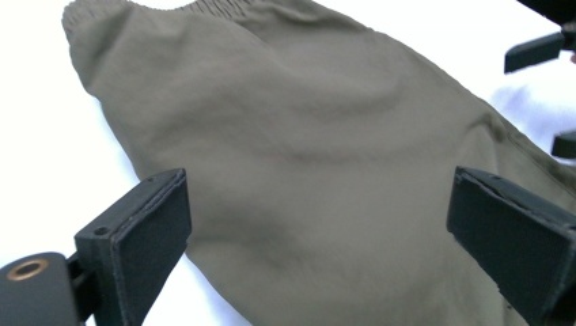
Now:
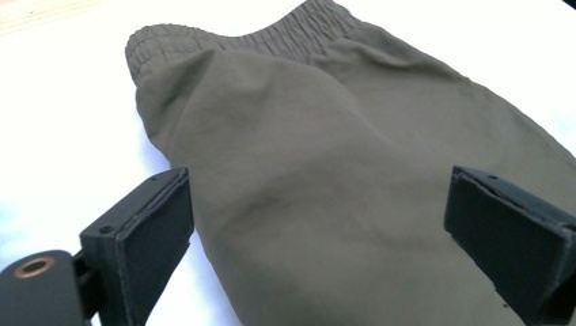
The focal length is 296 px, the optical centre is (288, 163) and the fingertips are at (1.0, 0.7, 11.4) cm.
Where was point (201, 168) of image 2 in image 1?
[127, 100]
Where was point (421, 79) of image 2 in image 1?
[330, 31]
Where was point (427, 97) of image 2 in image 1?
[335, 45]
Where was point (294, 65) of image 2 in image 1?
[206, 17]
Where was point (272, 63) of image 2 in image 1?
[186, 15]
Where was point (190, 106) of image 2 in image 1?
[115, 52]
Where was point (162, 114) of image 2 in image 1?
[94, 65]
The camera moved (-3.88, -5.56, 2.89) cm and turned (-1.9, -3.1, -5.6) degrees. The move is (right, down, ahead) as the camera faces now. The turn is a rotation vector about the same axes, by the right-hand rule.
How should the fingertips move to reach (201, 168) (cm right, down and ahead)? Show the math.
Same point in image 1: (127, 100)
Lens distortion: small
Without the rotation = (127, 100) rotated by (1.9, 3.1, 5.6) degrees = (153, 77)
Parallax in y = 77 − 168 = -91 px
Pixels from centre = 77 − 163 = -86 px
Depth = (focal length × move down − pixels from centre × move ahead) / parallax = (296 × (-5.56) − (-86) × 2.89) / (-91) = (-1645.76 − (-248.54)) / (-91) = -1397.22 / (-91) = 15.4 cm
Right of the camera = (x − centre x) × depth / focal length = (201 − 288) × 15.4 / 296 = -4.5 cm
Down from the camera = (y − centre y) × depth / focal length = (168 − 163) × 15.4 / 296 = 0.3 cm
Offset = (right, down, depth) − fingertips = (-4.5, 0.3, 15.4) − (1.0, 0.7, 11.4) = (-5.5, -0.4, 4.0) cm
Between the fingers? no
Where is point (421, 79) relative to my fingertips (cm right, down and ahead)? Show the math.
Same point in image 1: (330, 31)
Lens distortion: small
Without the rotation = (330, 31) rotated by (1.9, 3.1, 5.6) degrees = (361, 23)
Parallax in x = 361 − 421 = -60 px
Pixels from centre = 361 − 288 = 73 px
Depth = (focal length × move right − pixels from centre × move ahead) / parallax = (296 × (-3.88) − 73 × 2.89) / (-60) = (-1148.48 − 210.97) / (-60) = -1359.45 / (-60) = 22.7 cm
Right of the camera = (x − centre x) × depth / focal length = (421 − 288) × 22.7 / 296 = 10.2 cm
Down from the camera = (y − centre y) × depth / focal length = (79 − 163) × 22.7 / 296 = -6.4 cm
Offset = (right, down, depth) − fingertips = (10.2, -6.4, 22.7) − (1.0, 0.7, 11.4) = (9.2, -7.1, 11.3) cm
Between the fingers? no
